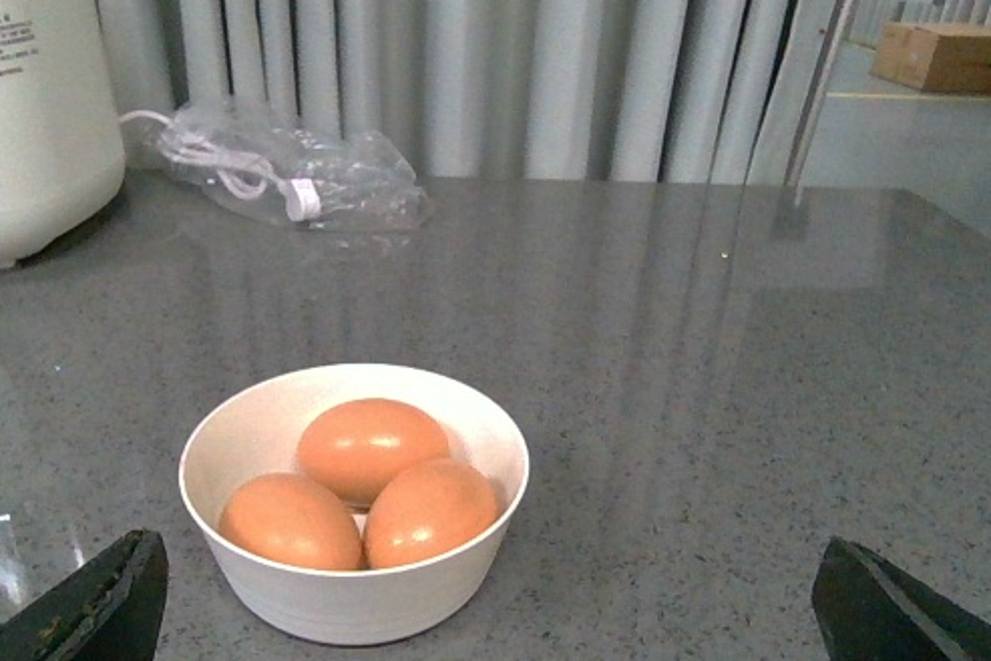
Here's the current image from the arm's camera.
do i go right to grab the white bowl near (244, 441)? True or false? Answer: false
How far is the uppermost egg displaced sideways from the gripper fingers? Answer: 2.6 cm to the left or so.
How much reach is still needed along the approach axis to get level with the white bowl? Answer: That'd be 17.4 cm.
Along the approach direction, how far must the gripper still advance to reach the uppermost egg? Answer: 16.9 cm from the fingertips.
